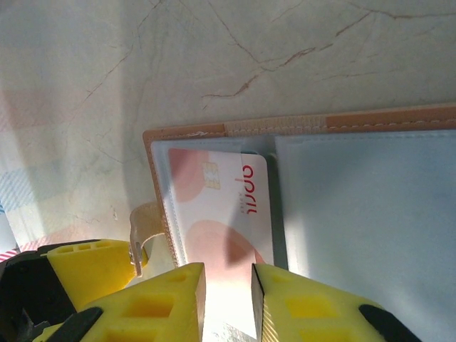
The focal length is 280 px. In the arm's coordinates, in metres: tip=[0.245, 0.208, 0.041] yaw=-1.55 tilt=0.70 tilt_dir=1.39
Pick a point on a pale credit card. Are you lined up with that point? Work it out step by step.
Pale credit card: pixel (217, 199)
Going straight down, the gripper lands at: (263, 249)
Gap right in the picture ~ -0.023 m
Gap up in the picture ~ 0.015 m
Picture right, in the arm's axes = (cos(yaw), sin(yaw)) = (cos(-1.55), sin(-1.55)) = (0.021, -1.000)
Picture up, in the arm's axes = (-sin(yaw), cos(yaw)) = (1.000, 0.021)
Move = gap right * picture right + gap up * picture up = -0.023 * (0.021, -1.000) + 0.015 * (1.000, 0.021) = (0.015, 0.023) m
New position = tip + move = (0.245, 0.208) + (0.015, 0.023) = (0.260, 0.231) m
Distance to move = sqrt(0.015**2 + 0.023**2) = 0.027 m
Lined up (within 0.02 m)? 0.027 >= 0.02, so no
